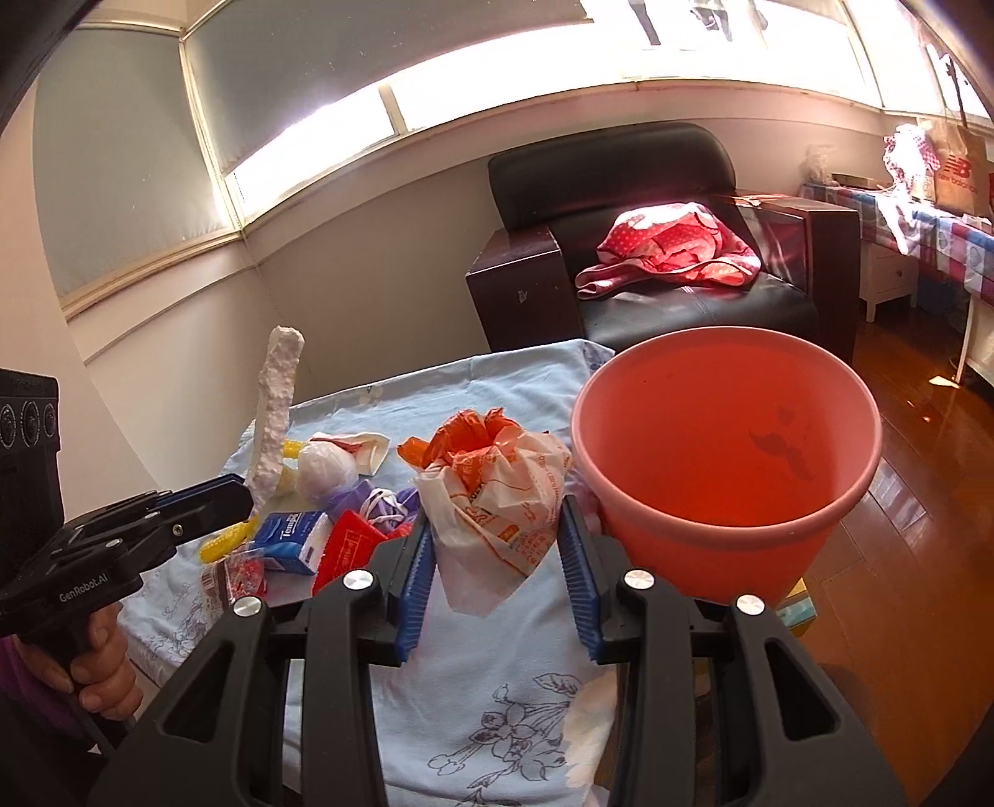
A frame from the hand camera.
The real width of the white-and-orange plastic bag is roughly 1.6 in.
